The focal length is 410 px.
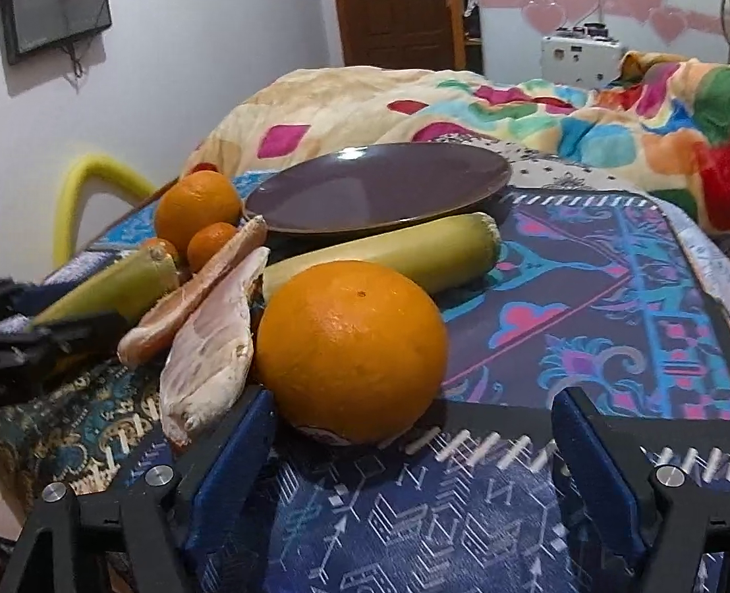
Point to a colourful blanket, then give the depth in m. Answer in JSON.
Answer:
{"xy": [721, 143], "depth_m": 0.400}

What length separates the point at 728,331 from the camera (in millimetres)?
129

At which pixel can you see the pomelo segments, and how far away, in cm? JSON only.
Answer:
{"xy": [213, 340], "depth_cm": 12.9}

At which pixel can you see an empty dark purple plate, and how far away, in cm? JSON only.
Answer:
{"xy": [378, 189], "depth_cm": 30.0}

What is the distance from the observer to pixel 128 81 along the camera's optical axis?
1.17 m

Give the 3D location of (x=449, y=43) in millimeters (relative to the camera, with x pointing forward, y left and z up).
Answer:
(2208, -496, 1626)

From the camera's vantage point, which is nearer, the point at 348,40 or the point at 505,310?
the point at 505,310

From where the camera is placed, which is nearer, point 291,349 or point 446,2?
point 291,349

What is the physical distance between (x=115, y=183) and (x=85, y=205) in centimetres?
15.1

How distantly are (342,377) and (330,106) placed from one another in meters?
0.74

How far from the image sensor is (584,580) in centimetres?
7.6

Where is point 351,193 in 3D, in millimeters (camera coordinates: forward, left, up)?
(302, 11, 78)

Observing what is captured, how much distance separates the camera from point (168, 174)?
1.47 meters

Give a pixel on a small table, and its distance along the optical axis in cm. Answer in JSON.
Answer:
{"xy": [589, 314], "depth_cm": 15.8}

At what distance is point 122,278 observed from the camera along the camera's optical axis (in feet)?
0.61

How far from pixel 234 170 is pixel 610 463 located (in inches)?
30.25

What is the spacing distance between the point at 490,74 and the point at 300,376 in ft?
6.96

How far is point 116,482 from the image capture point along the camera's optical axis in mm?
121

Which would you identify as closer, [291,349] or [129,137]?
[291,349]

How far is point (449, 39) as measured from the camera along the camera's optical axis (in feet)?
7.20

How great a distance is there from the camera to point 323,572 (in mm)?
93
